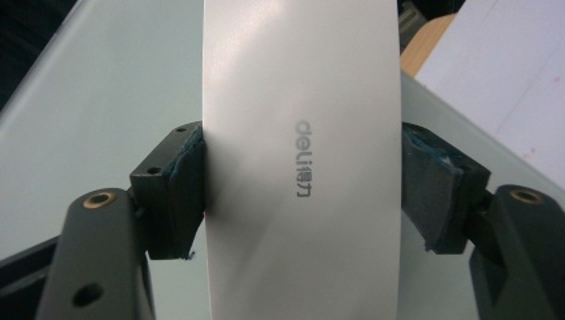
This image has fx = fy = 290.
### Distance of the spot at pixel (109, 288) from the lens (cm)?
4.6 cm

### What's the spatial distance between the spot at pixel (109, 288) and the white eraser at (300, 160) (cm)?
6.0 cm

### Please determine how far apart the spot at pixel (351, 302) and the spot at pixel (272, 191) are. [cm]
4.5 cm

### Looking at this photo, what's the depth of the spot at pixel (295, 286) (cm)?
9.4 cm

